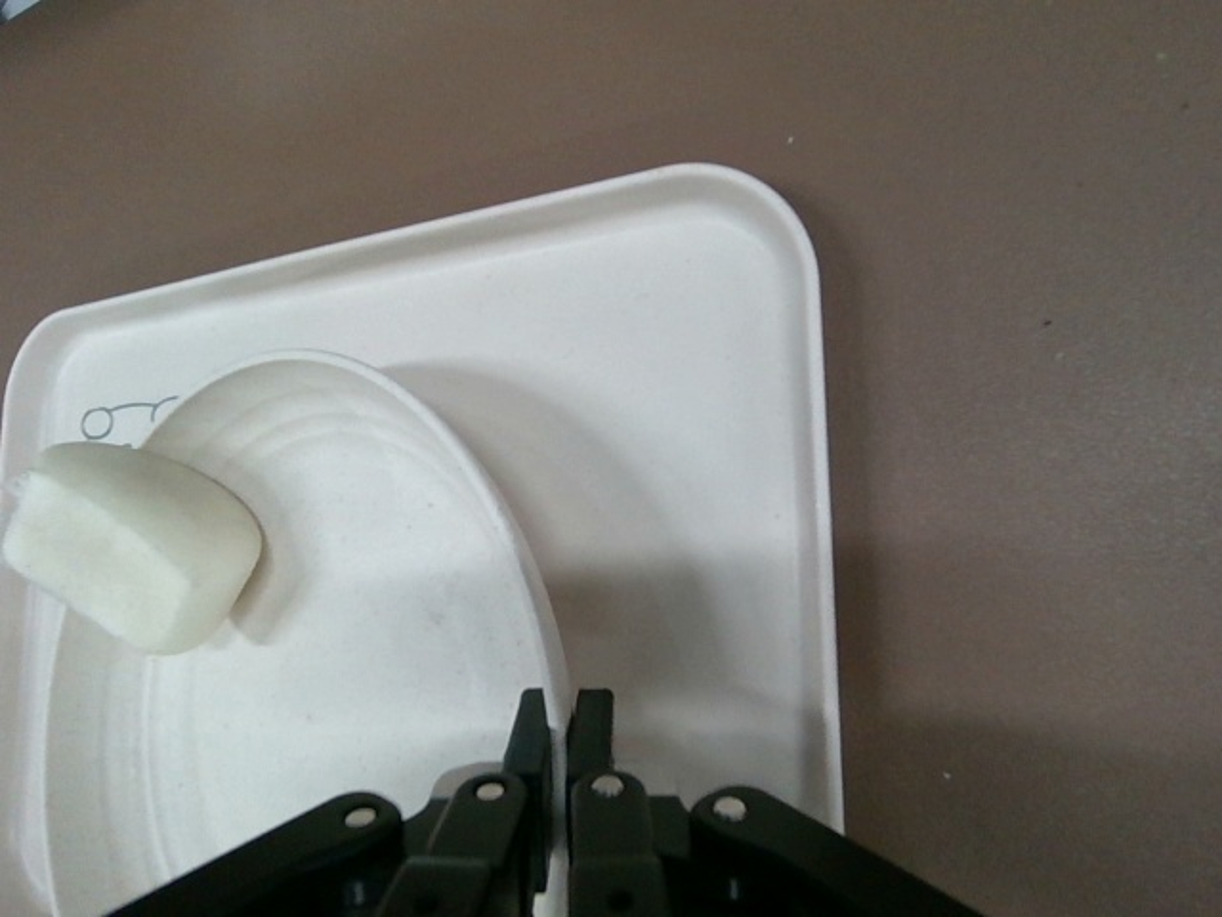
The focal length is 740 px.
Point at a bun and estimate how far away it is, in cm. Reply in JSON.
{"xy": [136, 543], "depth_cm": 18.4}
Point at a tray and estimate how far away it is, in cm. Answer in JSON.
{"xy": [671, 342], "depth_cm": 18.4}
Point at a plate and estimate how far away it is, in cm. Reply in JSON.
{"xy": [382, 631], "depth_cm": 19.5}
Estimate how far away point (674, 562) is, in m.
0.18
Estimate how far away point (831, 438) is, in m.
0.17
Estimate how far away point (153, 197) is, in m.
0.28
